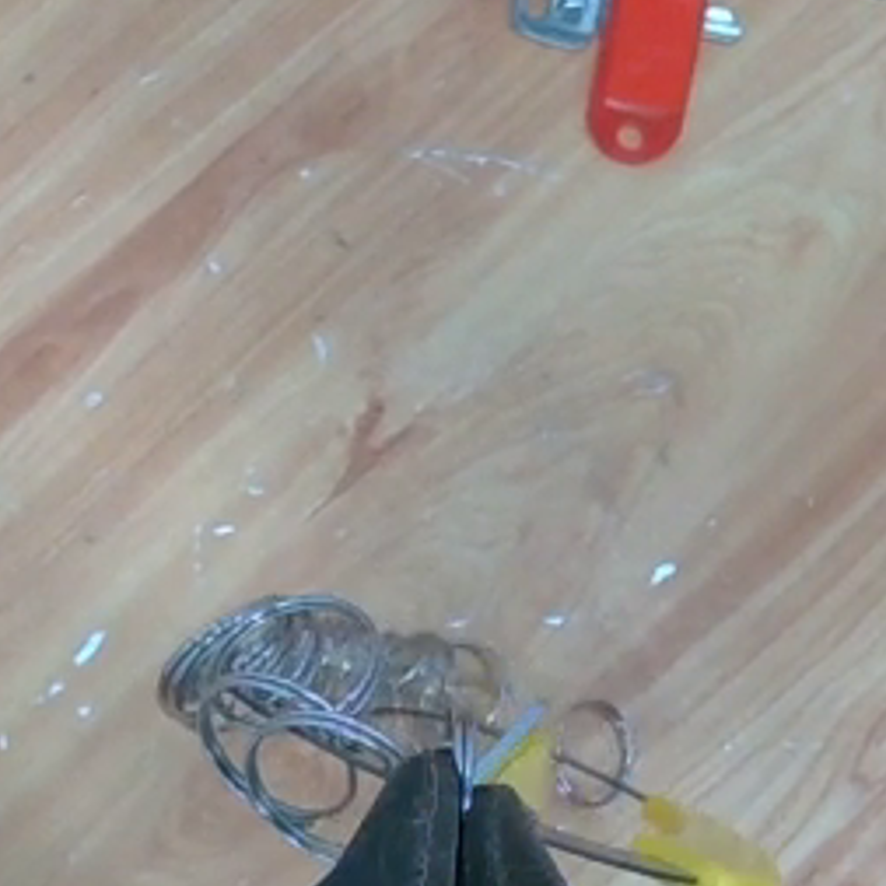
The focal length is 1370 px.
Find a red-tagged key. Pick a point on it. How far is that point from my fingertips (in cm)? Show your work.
Where the fingertips would meet: pixel (459, 806), depth ≈ 14.9 cm
Red-tagged key: pixel (649, 43), depth ≈ 30.9 cm
Ahead = object depth - fingertip depth = 30.9 - 14.9 = 16.0 cm
Right of the fingertips ≈ 4.2 cm
Down from the fingertips ≈ -15.3 cm
Total distance = √(ahead² + right² + down²) = √(16.0² + 4.2² + (-15.3)²) = 22.5 cm
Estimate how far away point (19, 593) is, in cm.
29.3
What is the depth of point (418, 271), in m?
0.306
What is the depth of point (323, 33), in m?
0.309
